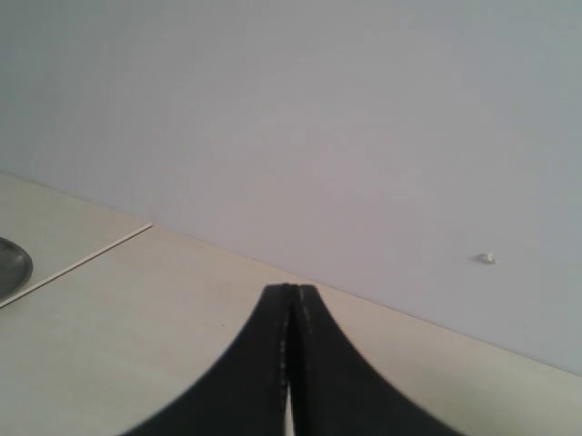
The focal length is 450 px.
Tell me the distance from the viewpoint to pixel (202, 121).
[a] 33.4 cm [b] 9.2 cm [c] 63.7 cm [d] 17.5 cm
c
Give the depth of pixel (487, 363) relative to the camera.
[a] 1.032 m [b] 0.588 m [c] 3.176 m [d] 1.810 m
b
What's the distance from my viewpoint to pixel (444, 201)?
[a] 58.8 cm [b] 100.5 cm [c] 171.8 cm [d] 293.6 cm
a
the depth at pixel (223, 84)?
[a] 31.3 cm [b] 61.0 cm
b
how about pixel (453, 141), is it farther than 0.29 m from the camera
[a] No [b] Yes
b
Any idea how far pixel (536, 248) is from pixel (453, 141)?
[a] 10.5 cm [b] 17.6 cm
b
